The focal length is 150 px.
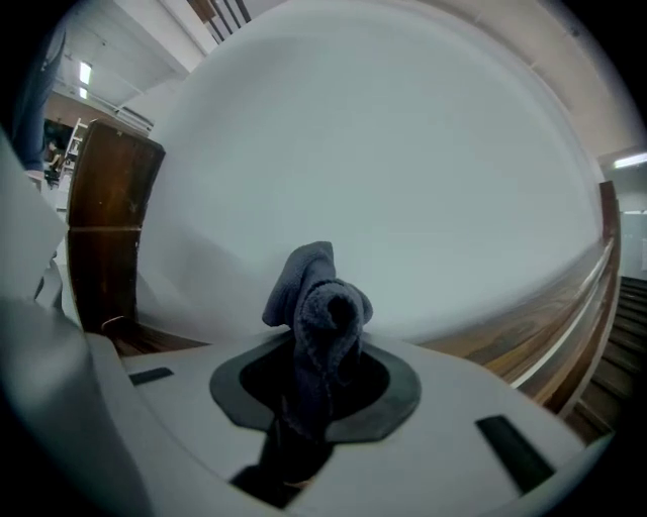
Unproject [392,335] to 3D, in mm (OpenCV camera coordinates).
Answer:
(76, 88, 149)

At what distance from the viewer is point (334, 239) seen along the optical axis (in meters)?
0.148

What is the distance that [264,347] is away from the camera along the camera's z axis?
0.238 ft

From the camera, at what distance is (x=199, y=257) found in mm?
164

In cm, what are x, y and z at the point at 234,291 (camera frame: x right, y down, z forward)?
(-10.5, 4.2, 16.2)

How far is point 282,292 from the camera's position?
99mm

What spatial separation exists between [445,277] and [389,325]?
0.082 meters

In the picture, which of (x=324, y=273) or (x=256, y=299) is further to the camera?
(x=256, y=299)

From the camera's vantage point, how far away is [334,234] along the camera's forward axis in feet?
0.486

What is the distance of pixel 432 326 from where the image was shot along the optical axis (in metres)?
0.144

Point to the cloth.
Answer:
(317, 303)

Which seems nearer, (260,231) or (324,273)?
(324,273)

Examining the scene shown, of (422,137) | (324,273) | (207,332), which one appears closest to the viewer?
(324,273)

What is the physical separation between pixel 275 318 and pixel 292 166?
0.146 m

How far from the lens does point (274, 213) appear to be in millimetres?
151

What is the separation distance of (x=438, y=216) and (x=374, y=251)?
82 mm

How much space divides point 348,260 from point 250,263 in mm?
105

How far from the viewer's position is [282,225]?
0.152 m
